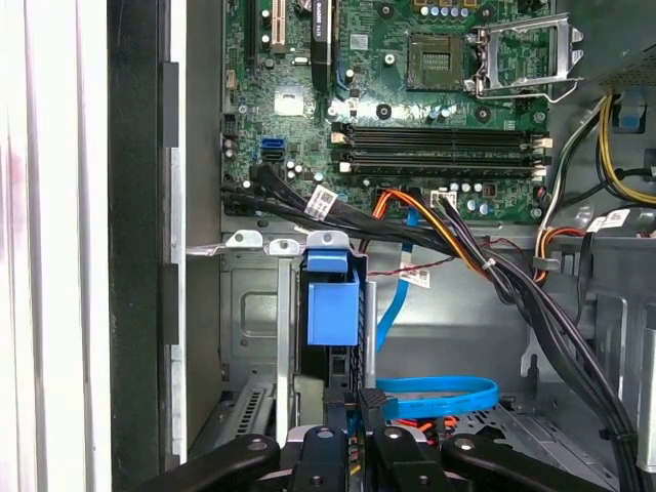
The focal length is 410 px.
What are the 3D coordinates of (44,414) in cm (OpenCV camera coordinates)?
(-23.1, 13.5, 33.0)

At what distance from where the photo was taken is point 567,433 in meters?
0.28

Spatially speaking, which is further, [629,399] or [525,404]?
[525,404]

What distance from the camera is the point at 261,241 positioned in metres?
0.17

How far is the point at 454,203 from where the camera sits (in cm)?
28.6

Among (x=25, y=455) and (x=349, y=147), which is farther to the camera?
(x=25, y=455)

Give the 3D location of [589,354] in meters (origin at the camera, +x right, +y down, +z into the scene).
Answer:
(0.144, 0.056, 0.219)

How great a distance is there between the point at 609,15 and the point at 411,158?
0.15 m

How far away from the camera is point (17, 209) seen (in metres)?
0.32

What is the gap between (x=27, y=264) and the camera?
32.6 cm

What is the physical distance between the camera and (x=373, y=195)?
0.988 ft

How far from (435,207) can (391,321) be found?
8.6cm

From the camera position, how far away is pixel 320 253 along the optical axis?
16.6 cm

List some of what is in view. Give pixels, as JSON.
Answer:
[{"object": "blue data cable", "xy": [441, 406]}]

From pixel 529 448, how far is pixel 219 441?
19.7 cm

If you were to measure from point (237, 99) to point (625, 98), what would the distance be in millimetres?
290

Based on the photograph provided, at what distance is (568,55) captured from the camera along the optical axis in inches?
11.02

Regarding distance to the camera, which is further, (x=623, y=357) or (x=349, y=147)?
(x=349, y=147)
